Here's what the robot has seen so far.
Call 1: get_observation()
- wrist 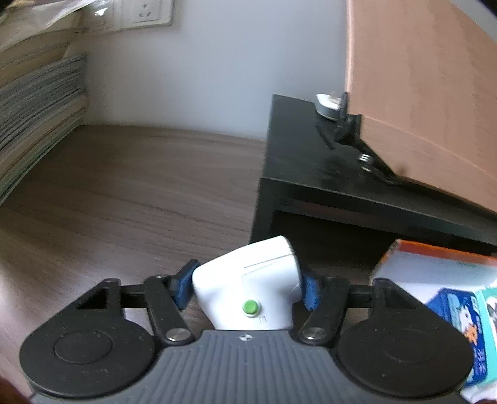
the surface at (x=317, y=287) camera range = 104 mm.
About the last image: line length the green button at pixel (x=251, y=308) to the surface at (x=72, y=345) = 82 mm.
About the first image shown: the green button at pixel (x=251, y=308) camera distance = 107 mm.
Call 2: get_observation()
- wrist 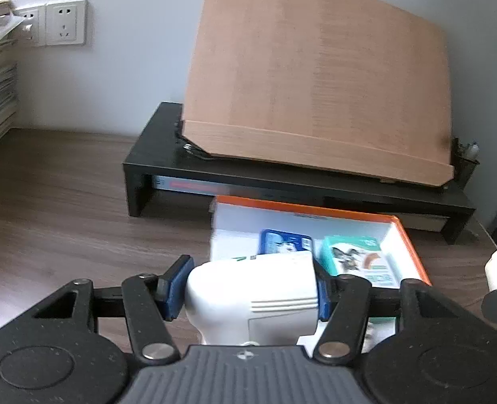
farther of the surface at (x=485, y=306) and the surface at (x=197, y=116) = The surface at (x=197, y=116).
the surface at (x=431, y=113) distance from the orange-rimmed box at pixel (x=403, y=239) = 197 mm.
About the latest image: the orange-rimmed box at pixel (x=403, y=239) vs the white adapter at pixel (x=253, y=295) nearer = The white adapter.
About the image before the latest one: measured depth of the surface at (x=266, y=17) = 226 mm.
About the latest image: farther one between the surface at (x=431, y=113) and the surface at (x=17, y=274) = The surface at (x=431, y=113).
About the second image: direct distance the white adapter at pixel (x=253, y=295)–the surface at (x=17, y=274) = 286 mm.
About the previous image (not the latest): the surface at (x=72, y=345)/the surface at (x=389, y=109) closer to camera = The surface at (x=72, y=345).
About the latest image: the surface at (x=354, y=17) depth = 342 mm.
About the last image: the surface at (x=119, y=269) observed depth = 286 mm.
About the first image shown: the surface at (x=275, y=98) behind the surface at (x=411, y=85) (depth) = 116 mm.
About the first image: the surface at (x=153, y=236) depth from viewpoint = 188 mm.
